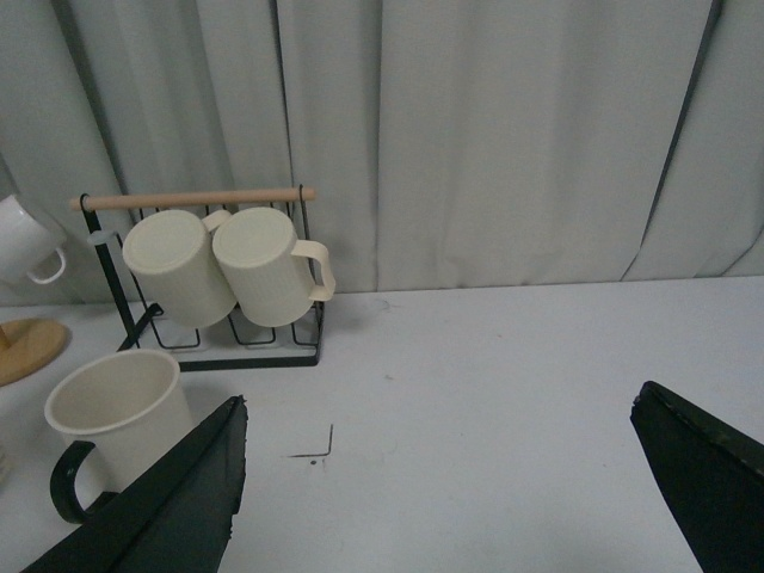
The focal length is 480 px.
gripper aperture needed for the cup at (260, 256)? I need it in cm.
roughly 9 cm

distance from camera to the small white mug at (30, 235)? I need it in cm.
The depth is 48 cm.

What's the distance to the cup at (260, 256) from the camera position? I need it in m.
0.42 m.

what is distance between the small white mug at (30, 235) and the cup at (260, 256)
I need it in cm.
I'd say 26 cm.

